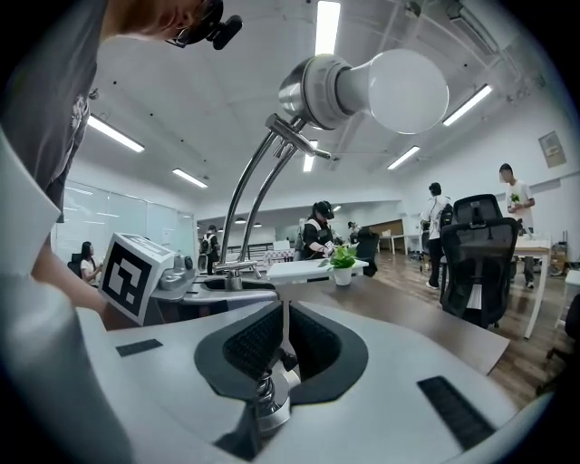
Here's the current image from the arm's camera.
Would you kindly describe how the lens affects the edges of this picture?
The wide fisheye-style view bends the scene and leaves the corners dark.
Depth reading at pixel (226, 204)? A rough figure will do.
approximately 4.5 m
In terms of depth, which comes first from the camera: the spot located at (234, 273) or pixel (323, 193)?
the spot located at (234, 273)
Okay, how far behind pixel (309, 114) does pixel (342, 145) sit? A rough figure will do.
approximately 3.1 m
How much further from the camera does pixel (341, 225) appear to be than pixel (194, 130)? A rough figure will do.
approximately 3.1 m
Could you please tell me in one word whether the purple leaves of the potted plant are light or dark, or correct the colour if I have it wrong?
Green
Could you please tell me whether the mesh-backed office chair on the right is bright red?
No, it's black.
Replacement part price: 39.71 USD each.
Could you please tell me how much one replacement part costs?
One replacement part costs 39.71 USD.
